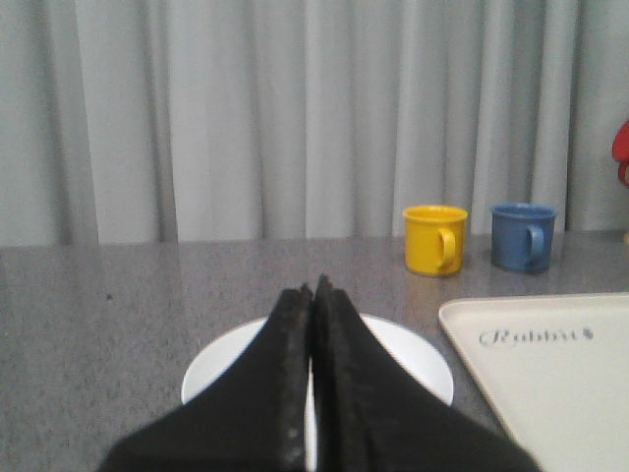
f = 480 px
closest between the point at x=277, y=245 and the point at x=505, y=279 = The point at x=505, y=279.
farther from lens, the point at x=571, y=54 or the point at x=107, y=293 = The point at x=571, y=54.
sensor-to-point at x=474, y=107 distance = 72.8 centimetres.
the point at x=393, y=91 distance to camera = 71.8 centimetres.
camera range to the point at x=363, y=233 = 76.1 centimetres.
